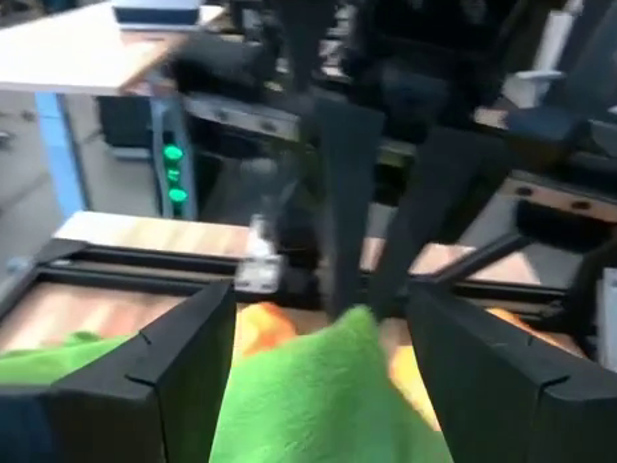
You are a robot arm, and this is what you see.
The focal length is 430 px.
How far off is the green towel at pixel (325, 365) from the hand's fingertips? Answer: Close to 1.8cm.
